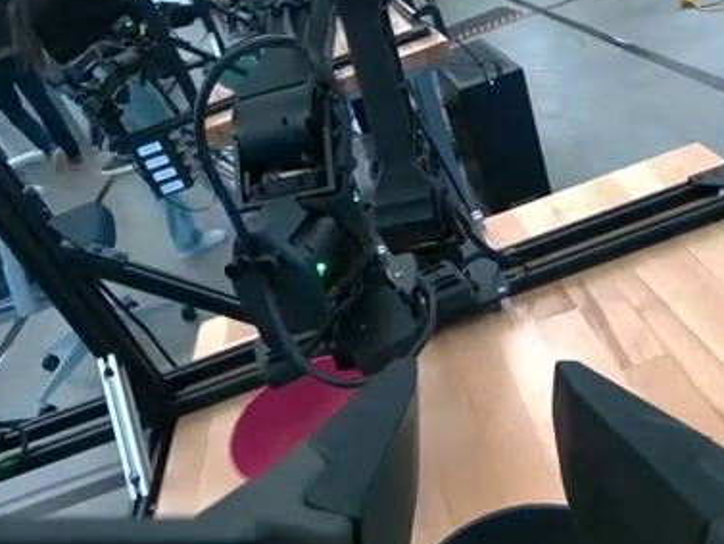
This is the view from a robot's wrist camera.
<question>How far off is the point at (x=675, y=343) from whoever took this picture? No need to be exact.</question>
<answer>~55 centimetres</answer>
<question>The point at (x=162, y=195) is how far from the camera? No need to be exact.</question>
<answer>~223 centimetres</answer>
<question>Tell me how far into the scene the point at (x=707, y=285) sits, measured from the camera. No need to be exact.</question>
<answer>~60 centimetres</answer>
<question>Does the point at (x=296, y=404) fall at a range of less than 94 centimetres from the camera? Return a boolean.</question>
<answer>True</answer>
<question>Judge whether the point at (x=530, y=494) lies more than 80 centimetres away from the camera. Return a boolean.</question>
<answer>False</answer>
